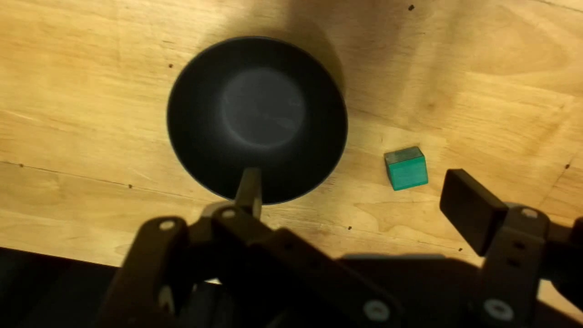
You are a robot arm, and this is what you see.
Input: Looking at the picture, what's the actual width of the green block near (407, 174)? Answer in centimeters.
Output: Roughly 4.5 cm.
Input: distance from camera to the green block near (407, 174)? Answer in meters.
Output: Roughly 0.396 m.
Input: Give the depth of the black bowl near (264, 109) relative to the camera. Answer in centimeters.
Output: Roughly 38.0 cm.
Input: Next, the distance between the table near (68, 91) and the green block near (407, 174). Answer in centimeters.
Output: Roughly 40.3 cm.
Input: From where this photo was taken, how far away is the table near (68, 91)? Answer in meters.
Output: Roughly 0.380 m.
